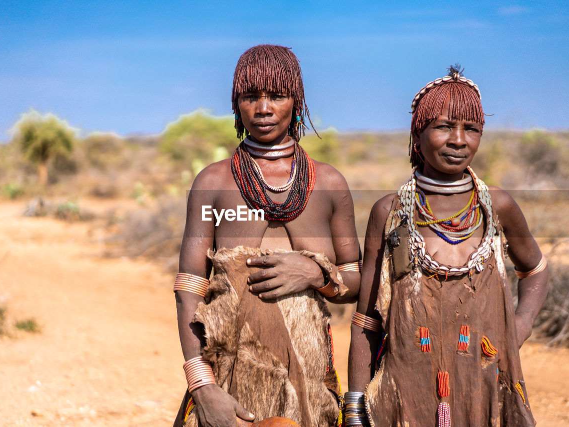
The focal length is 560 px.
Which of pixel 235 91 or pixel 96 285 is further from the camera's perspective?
pixel 96 285

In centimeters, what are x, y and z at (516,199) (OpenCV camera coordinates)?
(376, -22, 911)

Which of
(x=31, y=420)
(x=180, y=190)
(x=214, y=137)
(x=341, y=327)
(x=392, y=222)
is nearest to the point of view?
(x=392, y=222)

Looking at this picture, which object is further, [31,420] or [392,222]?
[31,420]

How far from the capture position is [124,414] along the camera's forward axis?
446cm

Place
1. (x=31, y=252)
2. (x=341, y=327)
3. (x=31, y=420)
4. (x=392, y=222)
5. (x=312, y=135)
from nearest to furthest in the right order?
(x=392, y=222), (x=31, y=420), (x=341, y=327), (x=31, y=252), (x=312, y=135)

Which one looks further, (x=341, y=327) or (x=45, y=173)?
(x=45, y=173)

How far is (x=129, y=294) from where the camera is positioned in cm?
825

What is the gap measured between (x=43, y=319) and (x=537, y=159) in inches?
447

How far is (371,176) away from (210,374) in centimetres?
2022

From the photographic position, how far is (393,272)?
2.03m

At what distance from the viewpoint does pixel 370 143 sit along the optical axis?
44.5m

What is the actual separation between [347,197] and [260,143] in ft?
1.32

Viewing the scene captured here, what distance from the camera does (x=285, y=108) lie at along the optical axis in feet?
6.92

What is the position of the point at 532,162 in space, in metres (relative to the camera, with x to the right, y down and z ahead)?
(5.84, -1.19, 13.25)

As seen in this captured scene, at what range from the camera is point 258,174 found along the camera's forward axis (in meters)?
2.13

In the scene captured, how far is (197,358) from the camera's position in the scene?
2069mm

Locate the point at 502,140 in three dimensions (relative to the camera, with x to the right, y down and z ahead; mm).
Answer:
(5605, -1866, 14452)

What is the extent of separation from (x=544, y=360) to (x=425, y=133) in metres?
4.37

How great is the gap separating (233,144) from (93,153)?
12.2 m

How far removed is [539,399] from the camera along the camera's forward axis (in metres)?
4.65

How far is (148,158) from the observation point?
29518mm

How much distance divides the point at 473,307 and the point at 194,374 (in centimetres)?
102
